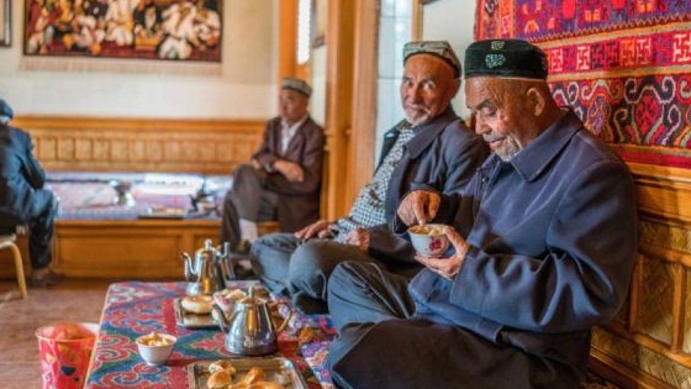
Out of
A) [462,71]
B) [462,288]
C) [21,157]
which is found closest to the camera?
[462,288]

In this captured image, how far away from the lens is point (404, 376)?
2.14m

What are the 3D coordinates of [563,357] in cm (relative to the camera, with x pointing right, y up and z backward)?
(54, -41, -216)

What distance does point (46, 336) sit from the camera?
10.7ft

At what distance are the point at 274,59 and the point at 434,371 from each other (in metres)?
5.63

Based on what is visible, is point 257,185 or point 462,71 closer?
point 462,71

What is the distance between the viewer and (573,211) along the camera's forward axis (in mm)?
2081

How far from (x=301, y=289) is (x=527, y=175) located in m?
1.39

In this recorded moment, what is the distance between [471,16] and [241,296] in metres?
1.47

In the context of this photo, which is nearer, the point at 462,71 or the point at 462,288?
the point at 462,288

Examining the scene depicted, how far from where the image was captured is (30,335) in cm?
438

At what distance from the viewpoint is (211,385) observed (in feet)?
8.00

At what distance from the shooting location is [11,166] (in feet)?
16.8

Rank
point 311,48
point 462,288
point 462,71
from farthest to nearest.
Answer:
point 311,48 → point 462,71 → point 462,288

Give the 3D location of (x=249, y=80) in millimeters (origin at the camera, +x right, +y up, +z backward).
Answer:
(-823, 977, -7469)

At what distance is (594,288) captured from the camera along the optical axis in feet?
6.61

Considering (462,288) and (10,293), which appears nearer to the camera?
(462,288)

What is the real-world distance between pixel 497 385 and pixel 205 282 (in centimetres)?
177

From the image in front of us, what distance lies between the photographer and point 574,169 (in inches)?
83.9

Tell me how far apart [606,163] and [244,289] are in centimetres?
205

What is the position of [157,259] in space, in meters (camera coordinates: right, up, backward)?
(-1.29, -0.45, -5.94)

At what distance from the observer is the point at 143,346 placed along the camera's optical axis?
2.69m

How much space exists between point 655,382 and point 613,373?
0.66 feet
